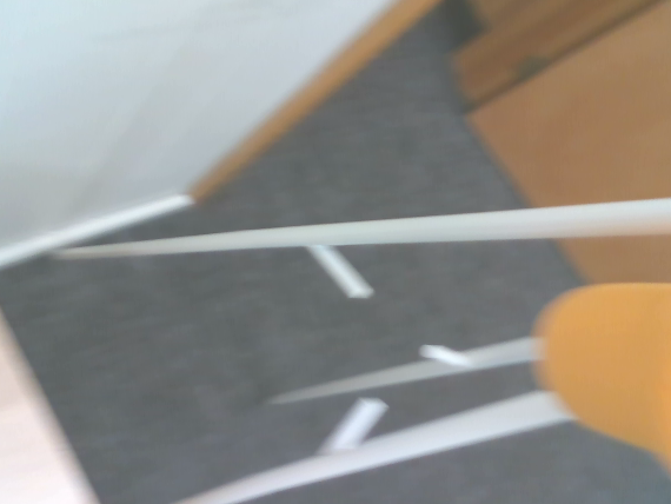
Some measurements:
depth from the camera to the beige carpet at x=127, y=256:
not in frame
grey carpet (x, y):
x=299, y=355
